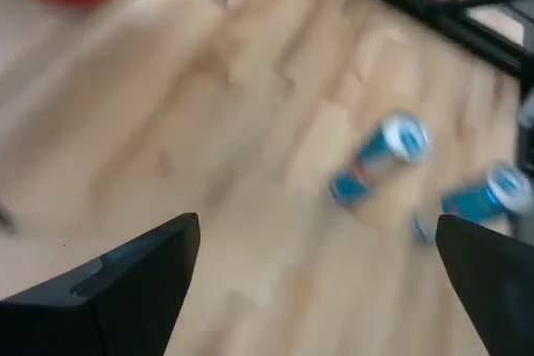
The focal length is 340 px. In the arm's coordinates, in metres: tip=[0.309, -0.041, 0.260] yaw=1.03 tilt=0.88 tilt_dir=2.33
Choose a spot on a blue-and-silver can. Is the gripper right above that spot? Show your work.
Blue-and-silver can: at (499, 197)
Going straight down, the gripper lands at: (217, 310)
Offset right in the image ≈ 0.239 m
Offset up in the image ≈ 0.093 m
Image right, in the arm's axes = (cos(yaw), sin(yaw)) = (cos(1.03), sin(1.03)) = (0.515, 0.857)
Image up, in the arm's axes = (-sin(yaw), cos(yaw)) = (-0.857, 0.515)
Move = offset right × image right + offset up × image up = 0.239 × (0.515, 0.857) + 0.093 × (-0.857, 0.515) = (0.043, 0.253) m
New position = tip + move = (0.309, -0.041) + (0.043, 0.253) = (0.352, 0.212) m
Distance to move = √(0.043² + 0.253²) = 0.257 m
Lined up (within 0.02 m)? 0.257 ≥ 0.02, so no
